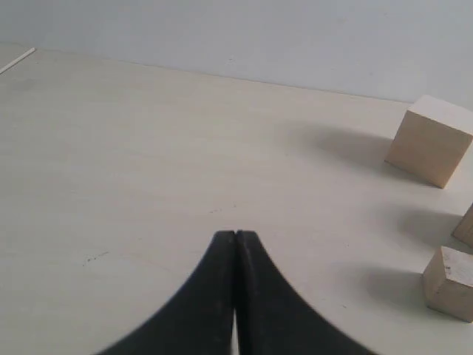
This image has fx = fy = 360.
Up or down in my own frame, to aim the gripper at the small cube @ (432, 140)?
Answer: Down
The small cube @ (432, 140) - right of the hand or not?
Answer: Yes
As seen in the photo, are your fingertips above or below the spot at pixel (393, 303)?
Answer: Above
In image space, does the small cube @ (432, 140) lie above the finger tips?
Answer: Yes
